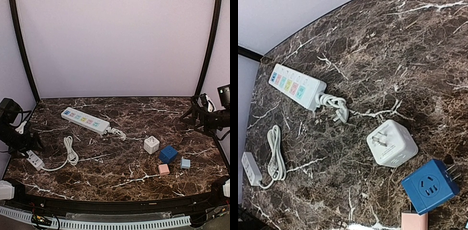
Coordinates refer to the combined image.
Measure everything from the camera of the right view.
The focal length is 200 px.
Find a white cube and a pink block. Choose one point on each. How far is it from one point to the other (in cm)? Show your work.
White cube: pixel (391, 143), depth: about 29.7 cm
Pink block: pixel (414, 225), depth: about 28.9 cm
Difference in the image plane: about 13.5 cm
Depth difference = 29.7 - 28.9 = 0.8 cm
Distance = sqrt(difference in the image plane^2 + depth difference^2) = sqrt(13.5^2 + 0.8^2) = 13.5 cm
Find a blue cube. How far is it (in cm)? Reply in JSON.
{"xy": [429, 187], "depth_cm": 25.4}
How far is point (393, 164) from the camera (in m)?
0.323
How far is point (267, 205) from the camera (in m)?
0.602
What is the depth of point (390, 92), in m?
0.382
